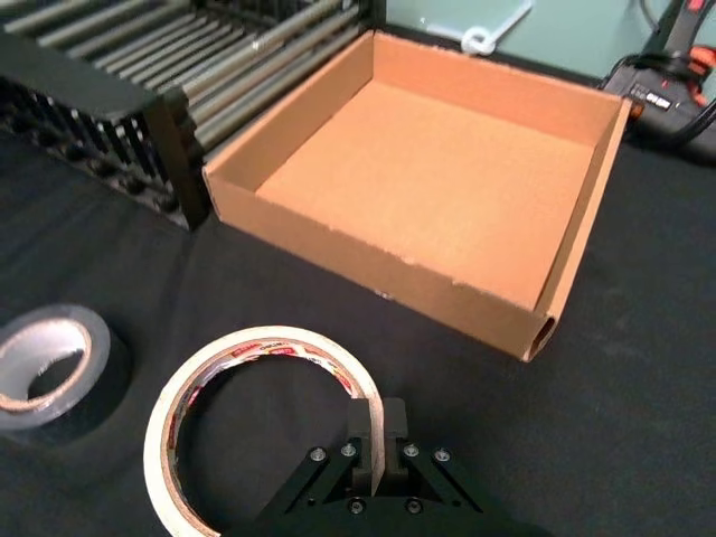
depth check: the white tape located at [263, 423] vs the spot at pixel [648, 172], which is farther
The spot at pixel [648, 172].
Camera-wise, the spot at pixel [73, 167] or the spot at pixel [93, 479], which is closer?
The spot at pixel [93, 479].
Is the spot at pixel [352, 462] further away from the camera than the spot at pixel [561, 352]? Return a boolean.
False
